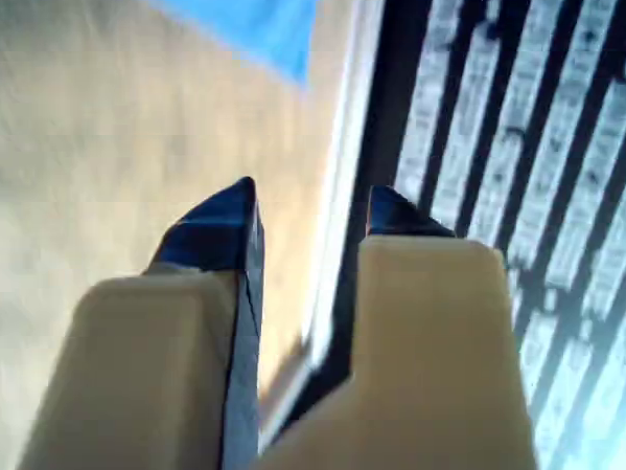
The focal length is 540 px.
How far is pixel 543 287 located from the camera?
1.871 ft

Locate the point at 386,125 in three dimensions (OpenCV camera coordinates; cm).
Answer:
(7.7, -11.5, 57.1)

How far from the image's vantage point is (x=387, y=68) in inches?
21.71

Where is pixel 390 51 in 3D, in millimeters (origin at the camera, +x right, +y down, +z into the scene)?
(78, -183, 545)

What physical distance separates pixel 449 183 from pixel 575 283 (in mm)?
168

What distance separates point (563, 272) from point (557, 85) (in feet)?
0.63

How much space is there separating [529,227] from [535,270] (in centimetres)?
4.9

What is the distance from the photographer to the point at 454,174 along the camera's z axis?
0.56 meters

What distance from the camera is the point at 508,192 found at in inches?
21.69

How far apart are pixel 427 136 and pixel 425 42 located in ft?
0.30

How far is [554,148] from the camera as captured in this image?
1.721 ft

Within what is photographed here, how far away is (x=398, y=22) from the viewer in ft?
1.75

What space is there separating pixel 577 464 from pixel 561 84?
441 mm

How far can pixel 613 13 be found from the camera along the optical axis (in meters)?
0.47

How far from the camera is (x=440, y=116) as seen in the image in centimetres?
54.9

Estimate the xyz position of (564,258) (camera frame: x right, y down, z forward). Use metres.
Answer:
(0.262, 0.024, 0.553)

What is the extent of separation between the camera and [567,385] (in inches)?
23.48
